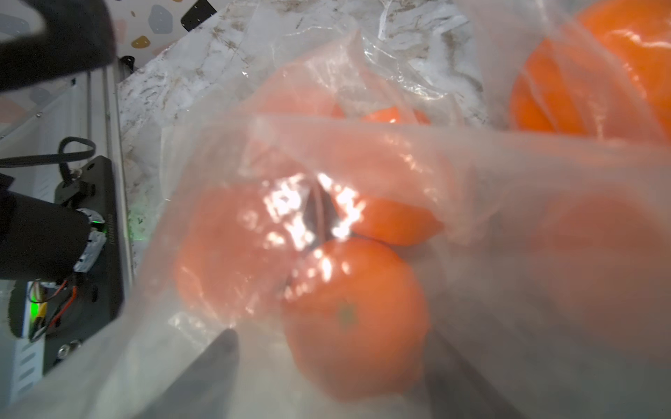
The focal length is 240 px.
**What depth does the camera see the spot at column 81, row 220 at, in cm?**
20.9 cm

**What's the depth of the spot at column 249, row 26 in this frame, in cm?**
29.5 cm

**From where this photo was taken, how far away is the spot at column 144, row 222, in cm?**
23.0 cm

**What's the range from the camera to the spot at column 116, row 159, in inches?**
10.8 in

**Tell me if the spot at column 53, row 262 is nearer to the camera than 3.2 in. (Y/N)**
N

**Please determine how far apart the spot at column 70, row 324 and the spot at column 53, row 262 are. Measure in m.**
0.051 m

